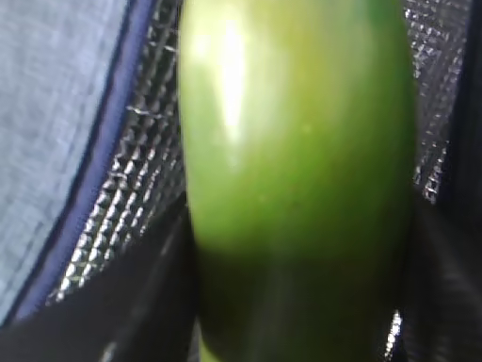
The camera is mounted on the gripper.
In the picture from the camera on the wrist, what's the up/down difference between the cucumber at [297, 131] and the gripper's direction line? Give it in centimetres. Tell me briefly. -> Should be 4.1 centimetres up.
